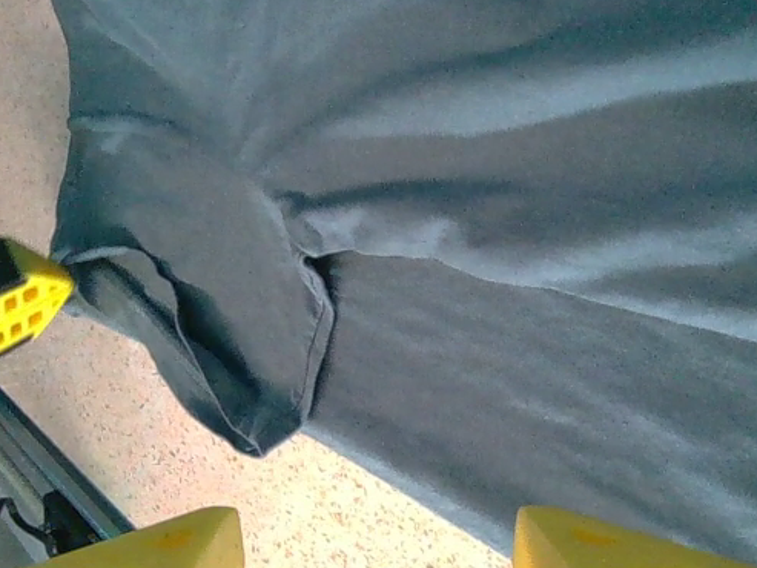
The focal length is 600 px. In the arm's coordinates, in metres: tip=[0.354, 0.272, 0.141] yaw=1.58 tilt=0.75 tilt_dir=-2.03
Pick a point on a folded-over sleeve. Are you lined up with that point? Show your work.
Folded-over sleeve: pixel (237, 335)
Where the gripper would land if lowered vertically: (633, 372)
Offset right in the picture ≈ -0.194 m
Offset up in the picture ≈ -0.009 m (measured parallel to the ground, though from here the point appears above the landing spot)
Picture right, in the arm's axes = (cos(yaw), sin(yaw)) = (cos(1.58), sin(1.58)) = (-0.009, 1.000)
Picture up, in the arm's axes = (-sin(yaw), cos(yaw)) = (-1.000, -0.009)
Move = offset right × picture right + offset up × picture up = -0.194 × (-0.009, 1.000) + (-0.009) × (-1.000, -0.009) = (0.011, -0.194) m
Goal = tip + move = (0.354, 0.272) + (0.011, -0.194) = (0.365, 0.078) m
Distance to move = √(0.011² + (-0.194)²) = 0.194 m
Lined up (within 0.02 m)? 0.194 ≥ 0.02, so no
